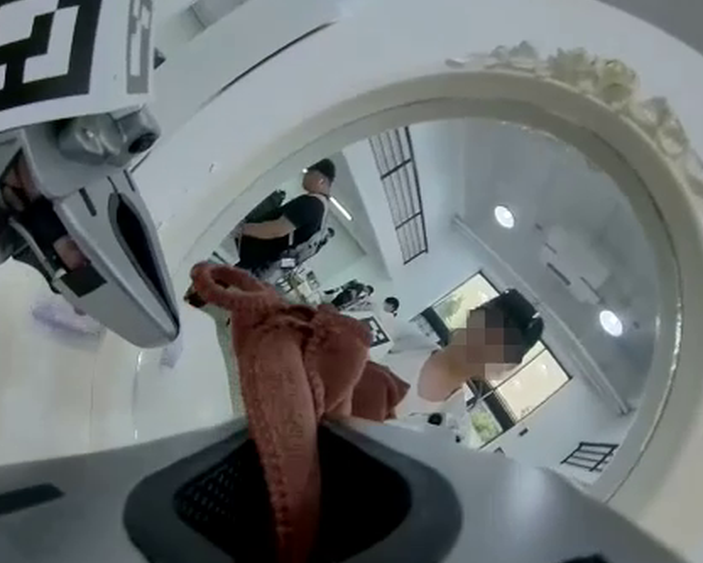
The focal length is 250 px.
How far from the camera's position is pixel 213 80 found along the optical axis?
79.6cm

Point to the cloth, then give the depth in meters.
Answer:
(288,386), 0.086 meters

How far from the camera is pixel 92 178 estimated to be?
0.239ft

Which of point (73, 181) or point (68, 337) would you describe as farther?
point (68, 337)

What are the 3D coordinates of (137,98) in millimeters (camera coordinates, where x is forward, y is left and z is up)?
(74, 90, 83)

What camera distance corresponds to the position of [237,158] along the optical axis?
329 millimetres

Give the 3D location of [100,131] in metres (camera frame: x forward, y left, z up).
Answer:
(0.065, 0.100, 0.065)

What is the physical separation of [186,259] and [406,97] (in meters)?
0.374

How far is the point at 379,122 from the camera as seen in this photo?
0.325 m

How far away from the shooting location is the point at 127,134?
0.276 feet

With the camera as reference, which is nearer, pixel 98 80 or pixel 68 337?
pixel 98 80

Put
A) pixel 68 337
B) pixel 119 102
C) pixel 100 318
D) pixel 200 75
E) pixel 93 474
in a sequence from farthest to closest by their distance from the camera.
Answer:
pixel 200 75 > pixel 68 337 > pixel 100 318 > pixel 119 102 > pixel 93 474

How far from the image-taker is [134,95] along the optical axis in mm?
69

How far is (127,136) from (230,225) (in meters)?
0.275

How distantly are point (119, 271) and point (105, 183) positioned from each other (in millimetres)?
48

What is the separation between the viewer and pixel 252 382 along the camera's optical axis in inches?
3.24

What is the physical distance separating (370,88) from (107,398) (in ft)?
1.686

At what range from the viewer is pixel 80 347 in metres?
0.251
